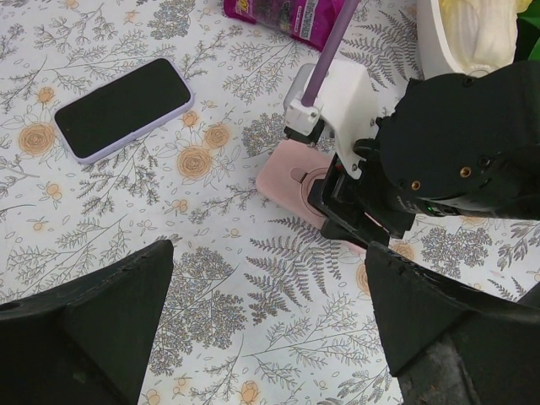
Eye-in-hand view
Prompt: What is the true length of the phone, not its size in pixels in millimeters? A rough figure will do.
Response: 150

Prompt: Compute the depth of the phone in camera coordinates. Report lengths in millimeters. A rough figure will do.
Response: 377

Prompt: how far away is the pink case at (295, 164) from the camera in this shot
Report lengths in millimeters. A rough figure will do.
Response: 364

